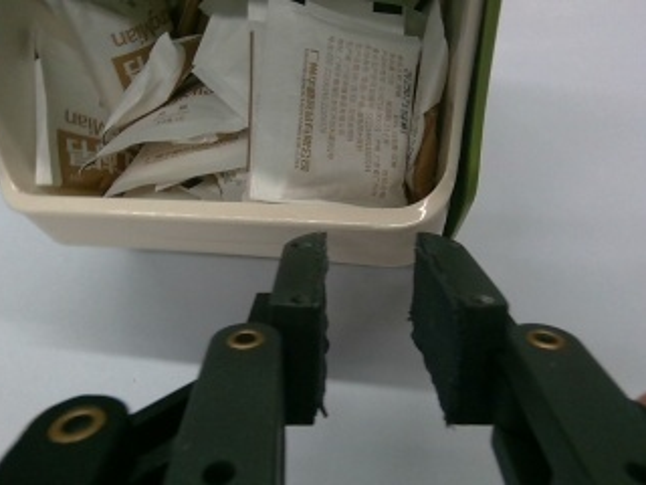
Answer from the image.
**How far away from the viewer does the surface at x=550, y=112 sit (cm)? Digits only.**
20.8

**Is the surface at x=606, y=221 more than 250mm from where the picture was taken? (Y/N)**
N.

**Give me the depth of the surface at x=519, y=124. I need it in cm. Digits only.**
20.6

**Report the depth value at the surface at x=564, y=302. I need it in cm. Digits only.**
15.2

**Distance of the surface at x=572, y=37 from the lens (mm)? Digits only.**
240

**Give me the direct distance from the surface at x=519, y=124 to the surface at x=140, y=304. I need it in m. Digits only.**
0.188

